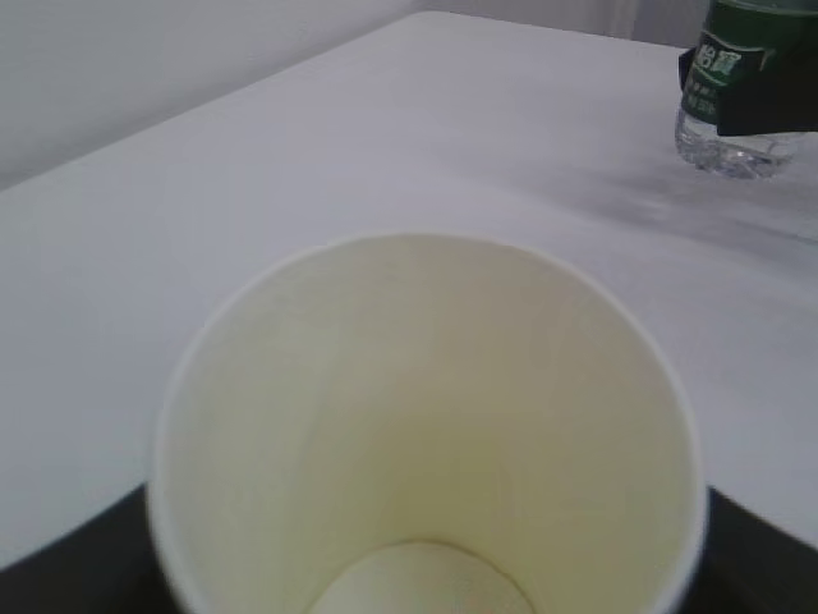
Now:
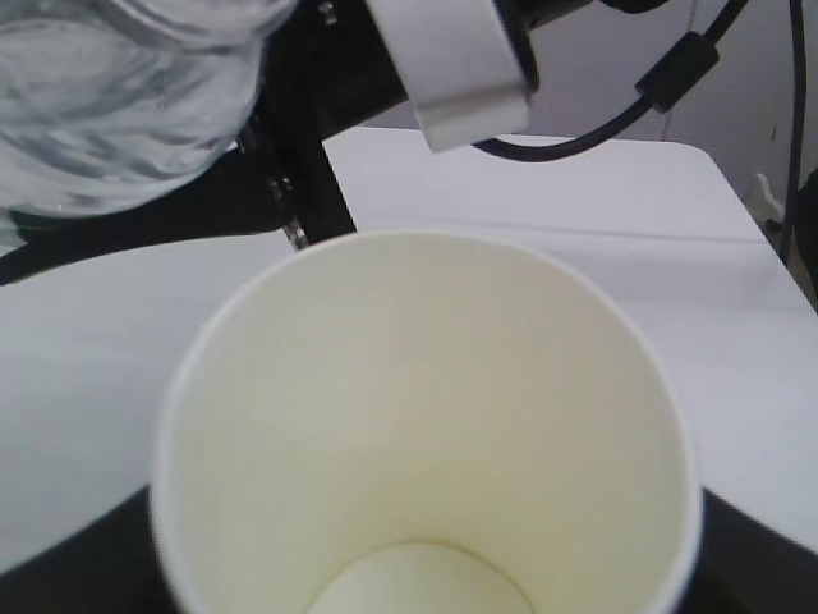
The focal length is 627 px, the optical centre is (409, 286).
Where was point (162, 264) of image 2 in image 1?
[524, 134]
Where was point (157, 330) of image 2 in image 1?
[535, 176]
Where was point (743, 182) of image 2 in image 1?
out of view
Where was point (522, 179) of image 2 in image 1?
out of view
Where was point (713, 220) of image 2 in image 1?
out of view
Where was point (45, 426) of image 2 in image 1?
[473, 219]
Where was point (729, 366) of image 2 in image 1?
out of view
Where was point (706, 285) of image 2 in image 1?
out of view
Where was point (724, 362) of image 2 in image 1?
out of view
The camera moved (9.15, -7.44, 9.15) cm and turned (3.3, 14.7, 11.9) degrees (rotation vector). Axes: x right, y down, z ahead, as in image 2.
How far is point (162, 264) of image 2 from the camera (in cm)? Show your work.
Match in image 1: (524, 134)
Lens distortion: small
Without the rotation = (524, 134) rotated by (-3.3, -14.7, -11.9) degrees = (333, 169)
Disparity in x = 333 - 162 = 171 px
Pixels from centre = 333 - 409 = -76 px
Depth = (focal length * move right - pixels from centre * move ahead) / disparity = (627 * 9.15 - (-76) * 9.15) / 171 = (5737.05 - (-695.4)) / 171 = 6432.45 / 171 = 37.6 cm
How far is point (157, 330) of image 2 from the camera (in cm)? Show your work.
Match in image 1: (535, 176)
Lens distortion: small
Without the rotation = (535, 176) rotated by (-3.3, -14.7, -11.9) degrees = (352, 208)
Disparity in x = 352 - 157 = 195 px
Pixels from centre = 352 - 409 = -57 px
Depth = (focal length * move right - pixels from centre * move ahead) / disparity = (627 * 9.15 - (-57) * 9.15) / 195 = (5737.05 - (-521.55)) / 195 = 6258.6 / 195 = 32.1 cm
